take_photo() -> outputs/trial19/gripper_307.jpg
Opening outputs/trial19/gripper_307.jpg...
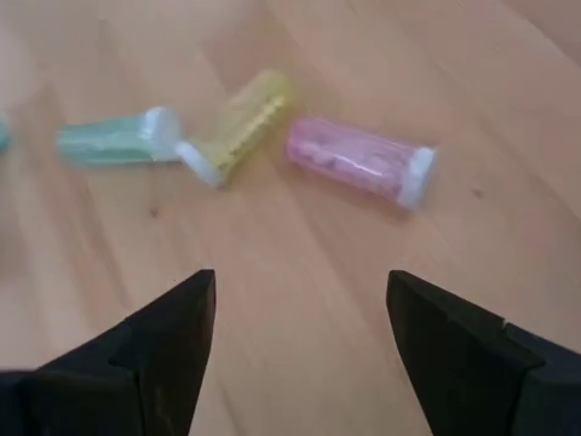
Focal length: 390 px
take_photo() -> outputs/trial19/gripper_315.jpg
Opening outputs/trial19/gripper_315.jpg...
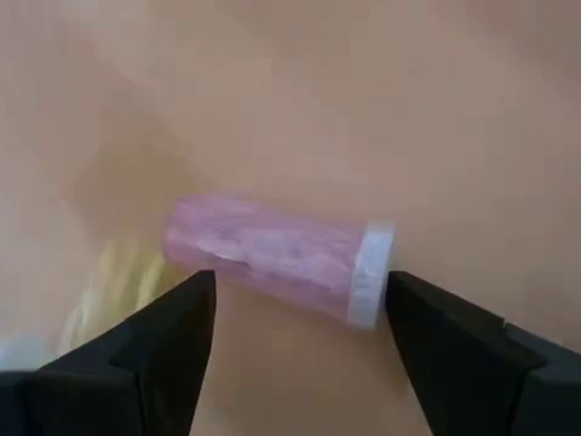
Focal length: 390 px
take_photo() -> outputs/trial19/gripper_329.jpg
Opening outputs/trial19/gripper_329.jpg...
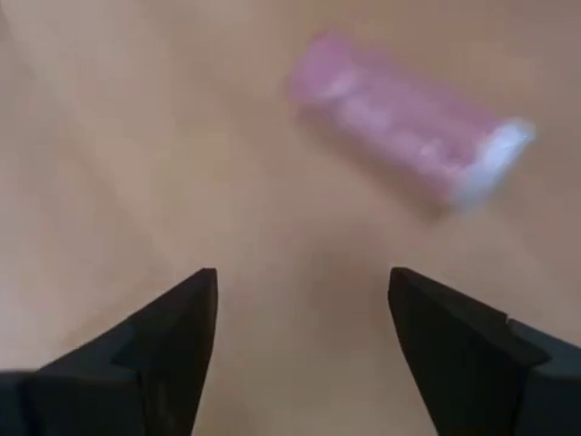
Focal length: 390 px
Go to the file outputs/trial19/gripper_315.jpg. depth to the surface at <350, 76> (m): 0.135
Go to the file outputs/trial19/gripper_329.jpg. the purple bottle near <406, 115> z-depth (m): 0.130
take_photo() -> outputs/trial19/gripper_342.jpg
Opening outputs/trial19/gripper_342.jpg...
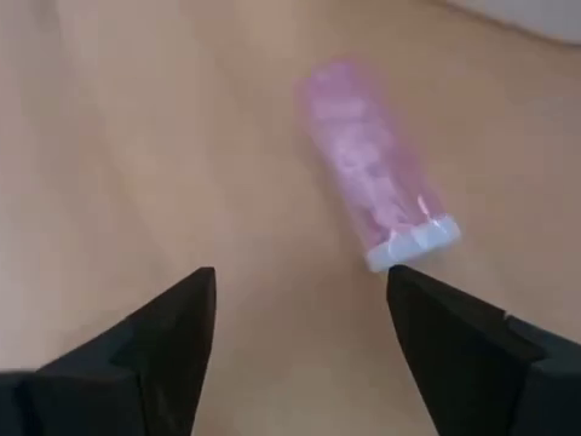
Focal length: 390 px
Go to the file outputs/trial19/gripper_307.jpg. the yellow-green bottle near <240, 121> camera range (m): 0.194
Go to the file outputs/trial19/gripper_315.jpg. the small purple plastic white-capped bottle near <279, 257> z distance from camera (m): 0.105
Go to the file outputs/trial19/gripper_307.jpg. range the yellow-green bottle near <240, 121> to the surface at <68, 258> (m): 0.117
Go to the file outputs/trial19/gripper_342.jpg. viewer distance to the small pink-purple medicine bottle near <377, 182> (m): 0.134
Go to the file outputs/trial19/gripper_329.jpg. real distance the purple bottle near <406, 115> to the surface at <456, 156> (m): 0.021
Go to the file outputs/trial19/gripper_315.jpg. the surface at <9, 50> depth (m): 0.177
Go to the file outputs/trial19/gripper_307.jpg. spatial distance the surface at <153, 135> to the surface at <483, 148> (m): 0.153
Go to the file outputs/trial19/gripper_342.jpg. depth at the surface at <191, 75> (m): 0.145
